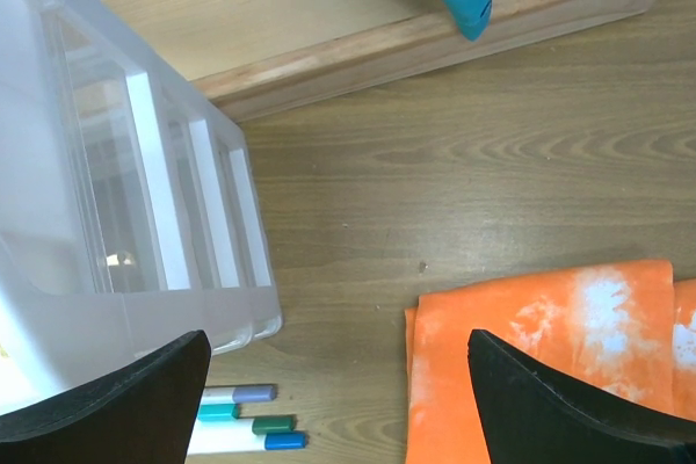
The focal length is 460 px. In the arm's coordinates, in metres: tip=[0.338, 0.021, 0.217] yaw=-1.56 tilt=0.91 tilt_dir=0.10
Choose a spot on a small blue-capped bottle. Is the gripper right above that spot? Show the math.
Small blue-capped bottle: at (471, 26)
Going straight down, the gripper lands at: (380, 315)
Offset right in the image ≈ 0.064 m
Offset up in the image ≈ 0.177 m
Image right, in the arm's axes = (cos(yaw), sin(yaw)) = (cos(-1.56), sin(-1.56)) = (0.011, -1.000)
Image up, in the arm's axes = (-sin(yaw), cos(yaw)) = (1.000, 0.011)
Move = offset right × image right + offset up × image up = 0.064 × (0.011, -1.000) + 0.177 × (1.000, 0.011) = (0.178, -0.062) m
Goal = tip + move = (0.338, 0.021) + (0.178, -0.062) = (0.516, -0.041) m
Length of the move = √(0.178² + (-0.062)²) = 0.188 m
Lined up (within 0.02 m)? 0.188 ≥ 0.02, so no
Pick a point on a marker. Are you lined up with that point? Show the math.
Marker: at (252, 393)
Going straight down, the gripper lands at: (380, 315)
Offset right in the image ≈ -0.101 m
Offset up in the image ≈ -0.060 m
Image right, in the arm's axes = (cos(yaw), sin(yaw)) = (cos(-1.56), sin(-1.56)) = (0.011, -1.000)
Image up, in the arm's axes = (-sin(yaw), cos(yaw)) = (1.000, 0.011)
Move = offset right × image right + offset up × image up = -0.101 × (0.011, -1.000) + (-0.060) × (1.000, 0.011) = (-0.061, 0.100) m
Goal = tip + move = (0.338, 0.021) + (-0.061, 0.100) = (0.277, 0.121) m
Length of the move = √((-0.061)² + 0.100²) = 0.117 m
Lined up (within 0.02 m)? 0.117 ≥ 0.02, so no
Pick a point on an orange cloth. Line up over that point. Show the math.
Orange cloth: at (597, 324)
Going straight down, the gripper lands at: (380, 315)
Offset right in the image ≈ 0.145 m
Offset up in the image ≈ -0.006 m
Image right, in the arm's axes = (cos(yaw), sin(yaw)) = (cos(-1.56), sin(-1.56)) = (0.011, -1.000)
Image up, in the arm's axes = (-sin(yaw), cos(yaw)) = (1.000, 0.011)
Move = offset right × image right + offset up × image up = 0.145 × (0.011, -1.000) + (-0.006) × (1.000, 0.011) = (-0.004, -0.145) m
Goal = tip + move = (0.338, 0.021) + (-0.004, -0.145) = (0.334, -0.124) m
Length of the move = √((-0.004)² + (-0.145)²) = 0.145 m
Lined up already (within 0.02 m)? 0.145 ≥ 0.02, so no
